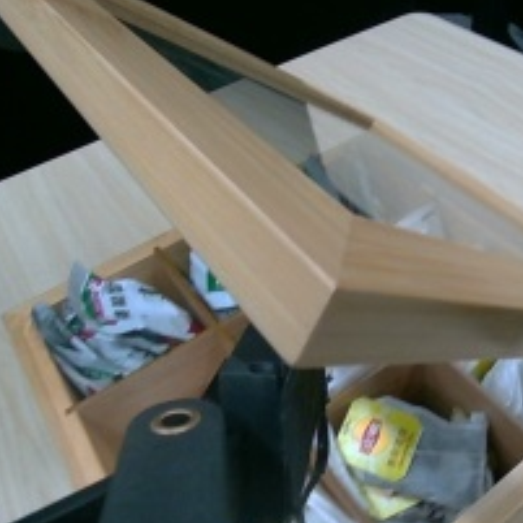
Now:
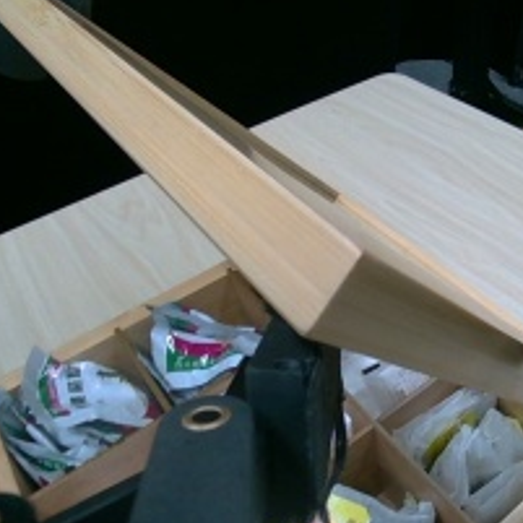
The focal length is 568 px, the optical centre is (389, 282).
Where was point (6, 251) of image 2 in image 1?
[33, 185]
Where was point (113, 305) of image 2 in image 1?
[142, 234]
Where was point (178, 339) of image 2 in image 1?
hidden
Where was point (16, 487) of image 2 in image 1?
[66, 397]
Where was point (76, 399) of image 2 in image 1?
[121, 312]
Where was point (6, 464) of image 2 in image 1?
[54, 373]
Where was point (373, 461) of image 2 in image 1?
[419, 379]
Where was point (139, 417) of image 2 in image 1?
[183, 331]
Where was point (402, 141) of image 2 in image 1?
[431, 79]
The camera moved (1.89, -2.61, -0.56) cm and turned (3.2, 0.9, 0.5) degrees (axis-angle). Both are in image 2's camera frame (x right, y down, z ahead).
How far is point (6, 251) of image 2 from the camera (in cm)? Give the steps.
In image 1: (33, 185)
Lens distortion: small
With the camera's turn undone = (33, 185) rotated by (-3.2, -0.9, -0.5) degrees = (23, 220)
Parallax in y = 220 - 251 = -31 px
Pixels from centre = 220 - 282 = -62 px
Depth = (focal length * move down - pixels from centre * move ahead) / parallax = (568 * (-2.61) - (-62) * (-0.56)) / (-31) = (-1482.48 - 34.72) / (-31) = -1517.2 / (-31) = 48.9 cm
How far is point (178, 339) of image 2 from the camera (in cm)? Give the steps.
In image 1: hidden, so can't triangulate
Depth ~ 31.0 cm
